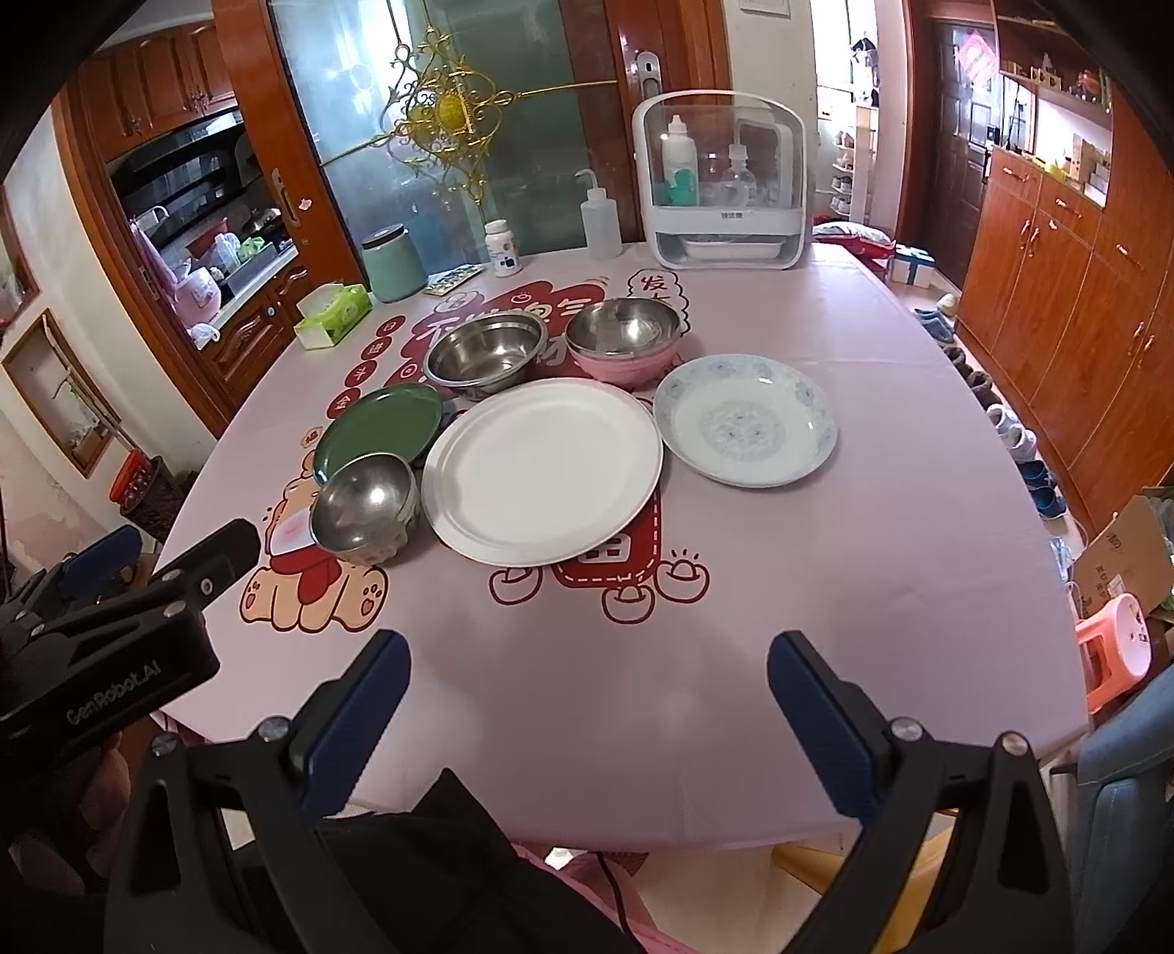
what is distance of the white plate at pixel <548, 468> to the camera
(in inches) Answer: Maybe 16.6 in.
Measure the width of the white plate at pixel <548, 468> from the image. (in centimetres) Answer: It's about 22.3 cm across.
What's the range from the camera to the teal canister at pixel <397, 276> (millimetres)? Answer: I'd estimate 707 mm.
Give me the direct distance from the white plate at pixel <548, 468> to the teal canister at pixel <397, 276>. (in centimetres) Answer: My estimate is 58.3 cm.
